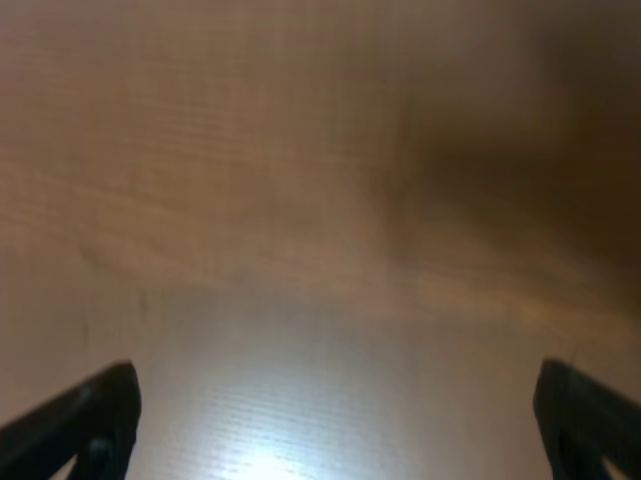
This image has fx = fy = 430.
### I'd like the distance from the camera to the point at (x=369, y=216). Tell me briefly.
23.5 centimeters from the camera.

### am i right that the point at (x=521, y=372) is further from camera than the point at (x=58, y=119)
Yes or no?
No

### What depth would a depth sensor at the camera report for the point at (x=163, y=314)? Tell me briefly.
Close to 24.8 centimeters.

